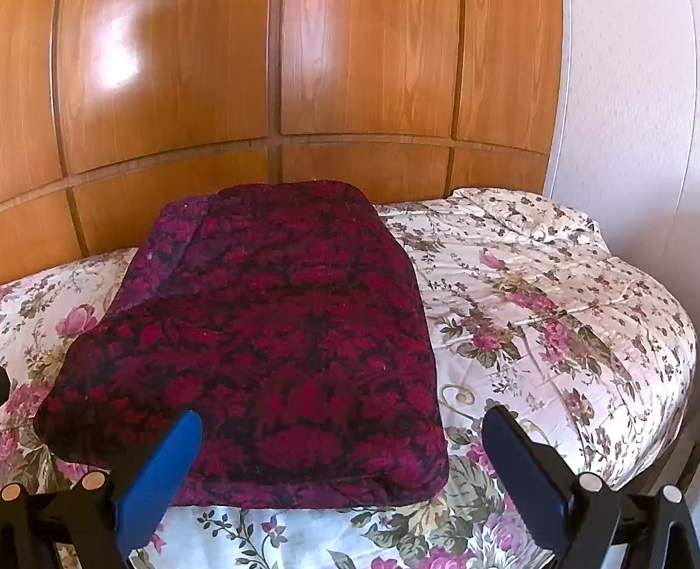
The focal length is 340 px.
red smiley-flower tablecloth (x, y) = No red smiley-flower tablecloth in this image
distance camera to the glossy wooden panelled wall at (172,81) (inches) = 17.1
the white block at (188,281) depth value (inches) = Not in this picture
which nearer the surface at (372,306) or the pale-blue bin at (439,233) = Can't see any pale-blue bin
